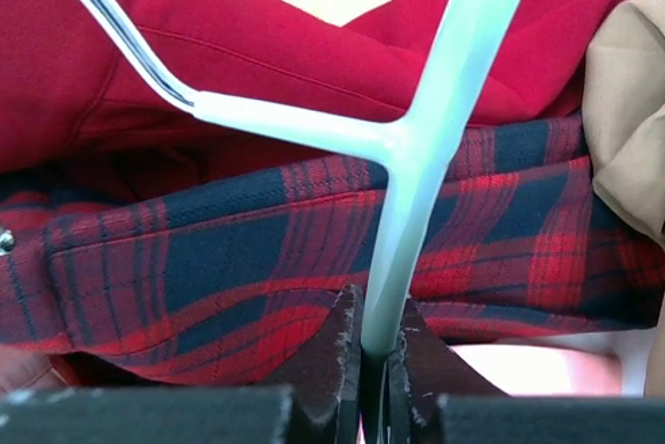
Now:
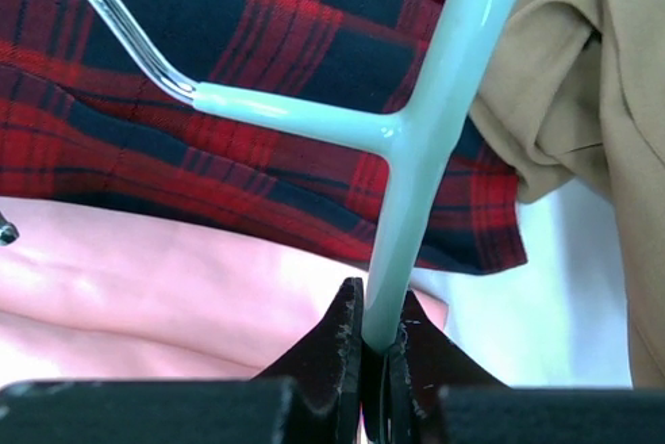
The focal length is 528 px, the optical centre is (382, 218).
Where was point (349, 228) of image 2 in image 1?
[539, 322]
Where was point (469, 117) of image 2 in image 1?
[612, 200]
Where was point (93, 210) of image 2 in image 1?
hidden
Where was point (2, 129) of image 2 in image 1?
[290, 326]
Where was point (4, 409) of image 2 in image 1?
on the gripper
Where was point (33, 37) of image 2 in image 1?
[321, 270]
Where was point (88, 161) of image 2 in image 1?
hidden
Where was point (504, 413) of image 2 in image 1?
on the gripper
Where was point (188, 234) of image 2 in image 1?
hidden
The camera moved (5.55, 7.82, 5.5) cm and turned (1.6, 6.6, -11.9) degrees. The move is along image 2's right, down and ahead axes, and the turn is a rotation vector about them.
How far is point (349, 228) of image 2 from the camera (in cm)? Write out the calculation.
In image 1: (539, 322)
Lens distortion: small
Without the rotation = (539, 322) rotated by (-1.6, -6.6, 11.9) degrees = (450, 358)
Disparity in y = 358 - 228 = 130 px
Pixels from centre = 358 - 218 = 140 px
Depth = (focal length * move down - pixels from centre * move ahead) / disparity = (528 * 7.82 - 140 * 5.5) / 130 = (4128.96 - 770) / 130 = 3358.96 / 130 = 25.8 cm
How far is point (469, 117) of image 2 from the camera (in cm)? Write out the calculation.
In image 1: (612, 200)
Lens distortion: small
Without the rotation = (612, 200) rotated by (-1.6, -6.6, 11.9) degrees = (541, 255)
Disparity in y = 255 - 117 = 138 px
Pixels from centre = 255 - 218 = 37 px
Depth = (focal length * move down - pixels from centre * move ahead) / disparity = (528 * 7.82 - 37 * 5.5) / 138 = (4128.96 - 203.5) / 138 = 3925.46 / 138 = 28.4 cm
